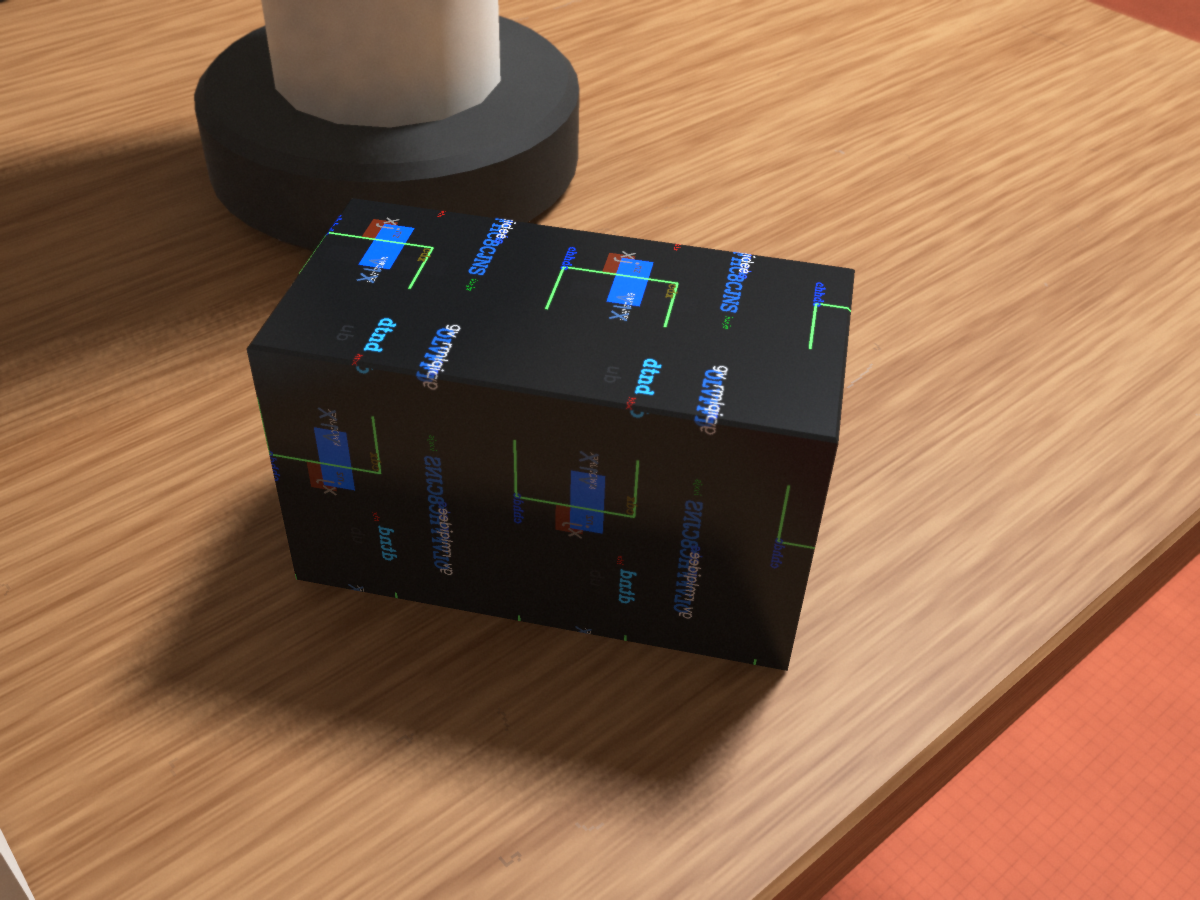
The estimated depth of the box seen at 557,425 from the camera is 9.5 inches.
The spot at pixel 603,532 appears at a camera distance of 10.2 inches.
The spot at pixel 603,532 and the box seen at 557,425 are 1.2 inches apart.
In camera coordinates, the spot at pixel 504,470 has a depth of 9.9 inches.
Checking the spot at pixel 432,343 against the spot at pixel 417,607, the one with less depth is the spot at pixel 432,343.
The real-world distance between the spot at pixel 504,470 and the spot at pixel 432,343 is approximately 1.2 inches.
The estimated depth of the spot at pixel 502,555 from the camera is 10.6 inches.
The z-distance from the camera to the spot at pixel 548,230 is 11.0 inches.
